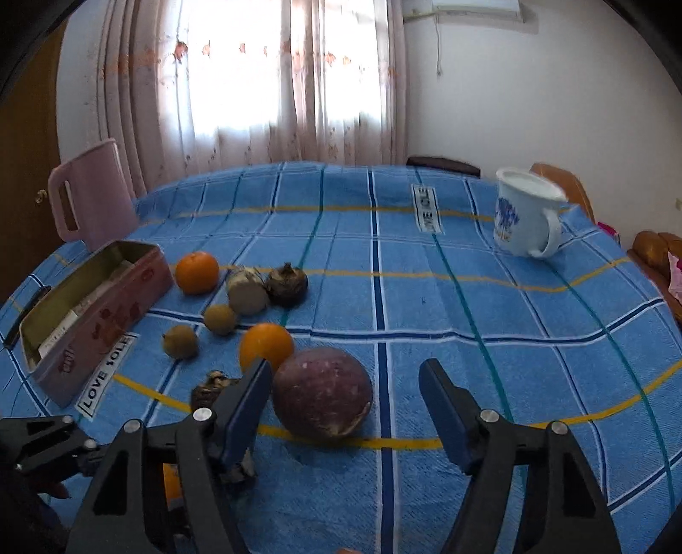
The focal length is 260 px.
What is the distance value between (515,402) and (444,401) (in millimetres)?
90

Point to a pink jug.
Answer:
(92, 196)

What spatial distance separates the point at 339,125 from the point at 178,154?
1.104 metres

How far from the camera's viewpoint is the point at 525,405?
0.417 feet

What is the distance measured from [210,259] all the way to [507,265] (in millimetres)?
327

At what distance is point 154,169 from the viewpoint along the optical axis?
804 mm

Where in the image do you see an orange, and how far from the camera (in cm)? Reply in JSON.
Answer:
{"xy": [267, 346], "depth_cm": 15.0}

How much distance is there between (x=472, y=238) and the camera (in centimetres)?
31.8

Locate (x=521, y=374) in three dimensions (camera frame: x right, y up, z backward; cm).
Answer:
(12.6, -5.7, -14.8)

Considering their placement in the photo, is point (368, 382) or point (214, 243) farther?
point (214, 243)

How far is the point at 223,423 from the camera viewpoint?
0.228ft

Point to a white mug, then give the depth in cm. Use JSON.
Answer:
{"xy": [527, 217], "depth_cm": 24.8}

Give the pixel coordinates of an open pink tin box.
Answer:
(94, 315)

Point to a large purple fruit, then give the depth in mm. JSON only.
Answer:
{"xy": [323, 391], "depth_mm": 107}

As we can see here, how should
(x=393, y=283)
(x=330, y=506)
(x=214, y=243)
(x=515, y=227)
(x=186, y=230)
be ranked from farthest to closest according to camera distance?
(x=186, y=230), (x=214, y=243), (x=515, y=227), (x=393, y=283), (x=330, y=506)

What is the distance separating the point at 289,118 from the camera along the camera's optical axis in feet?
3.855

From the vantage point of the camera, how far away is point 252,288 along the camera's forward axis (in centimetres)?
19.8

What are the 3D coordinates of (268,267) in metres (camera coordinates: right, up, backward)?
(-0.079, 0.027, -0.265)

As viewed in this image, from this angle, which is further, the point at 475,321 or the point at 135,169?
the point at 135,169

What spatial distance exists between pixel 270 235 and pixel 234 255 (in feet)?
0.192

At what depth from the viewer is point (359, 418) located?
0.110 meters

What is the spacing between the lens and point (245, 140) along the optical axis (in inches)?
43.33
